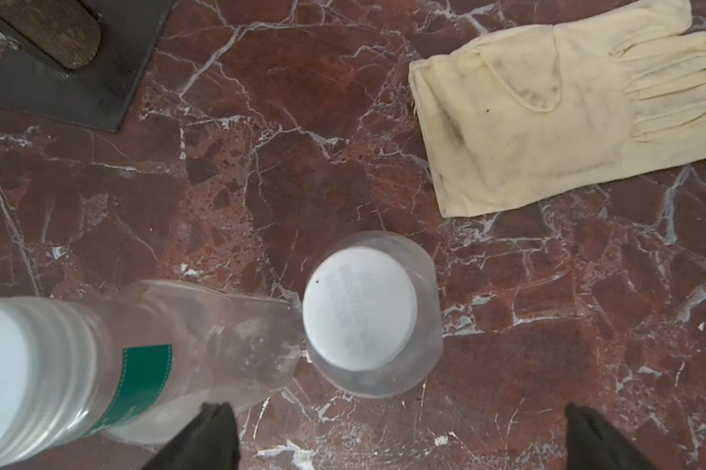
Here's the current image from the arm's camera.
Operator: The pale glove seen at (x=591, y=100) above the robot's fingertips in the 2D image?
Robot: yes
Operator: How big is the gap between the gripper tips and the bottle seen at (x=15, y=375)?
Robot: 9.6cm
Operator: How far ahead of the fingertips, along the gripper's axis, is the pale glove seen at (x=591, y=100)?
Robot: 25.9cm
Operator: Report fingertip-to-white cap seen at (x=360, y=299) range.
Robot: 4.7cm
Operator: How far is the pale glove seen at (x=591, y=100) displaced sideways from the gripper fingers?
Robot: 15.6cm to the right
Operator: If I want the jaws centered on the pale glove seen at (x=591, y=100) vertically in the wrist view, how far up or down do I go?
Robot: 0.9cm up
